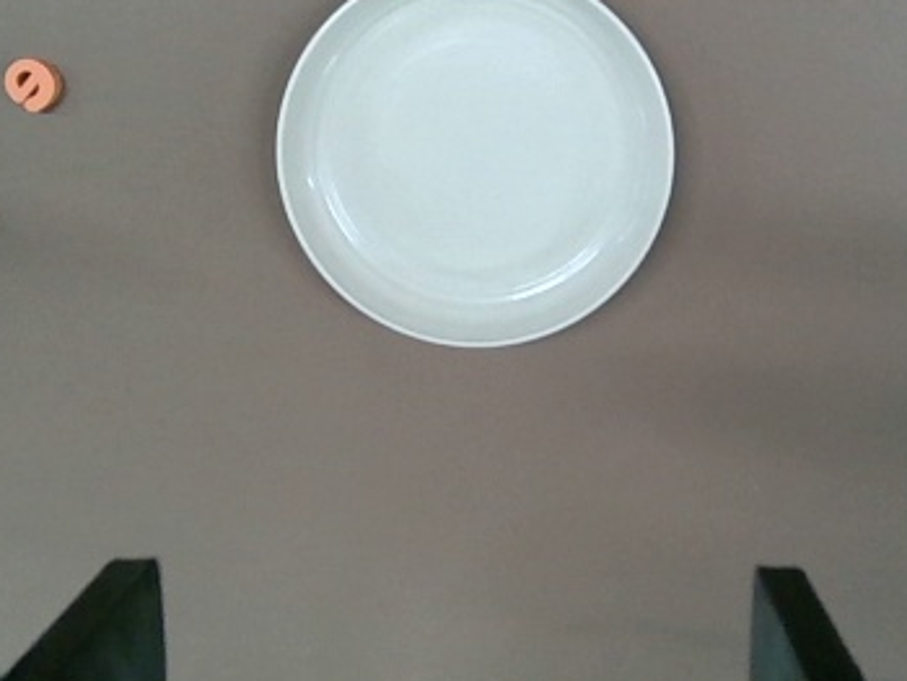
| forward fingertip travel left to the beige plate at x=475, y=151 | 36.5 centimeters |
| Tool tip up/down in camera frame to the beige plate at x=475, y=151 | Up |
